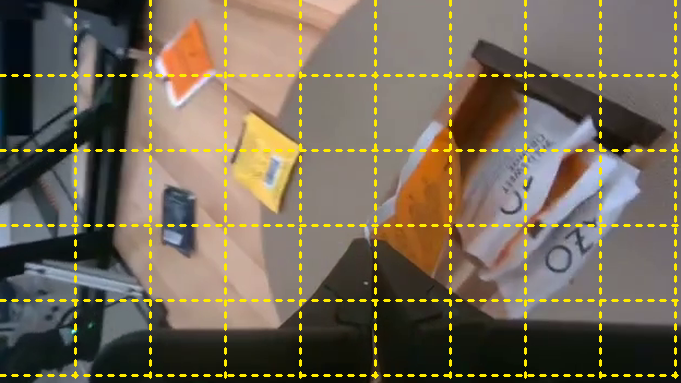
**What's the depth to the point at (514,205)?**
13.1 centimeters.

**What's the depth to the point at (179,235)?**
40.9 centimeters.

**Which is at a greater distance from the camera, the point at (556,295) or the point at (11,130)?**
The point at (11,130).

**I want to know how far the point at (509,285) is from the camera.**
13.5 centimeters.

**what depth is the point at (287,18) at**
28.3 centimeters.

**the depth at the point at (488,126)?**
17.4 centimeters.

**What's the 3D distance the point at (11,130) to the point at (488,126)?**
85.8 centimeters.

